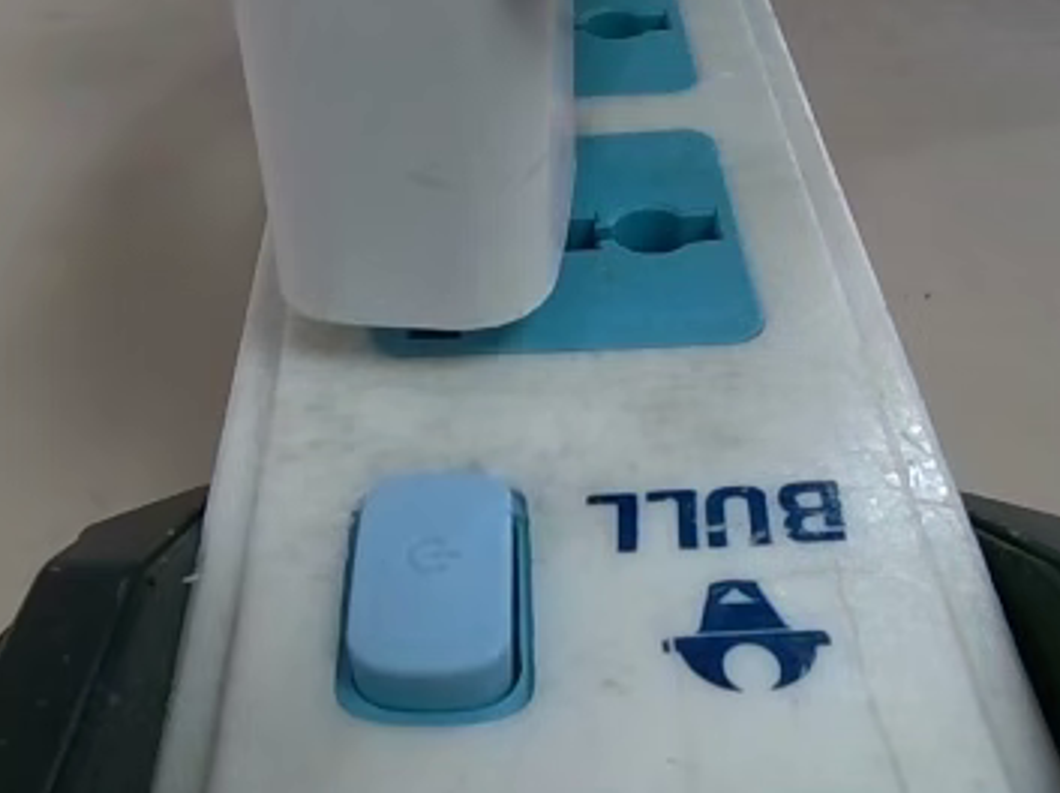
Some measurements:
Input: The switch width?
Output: Approx. 1.1 centimeters
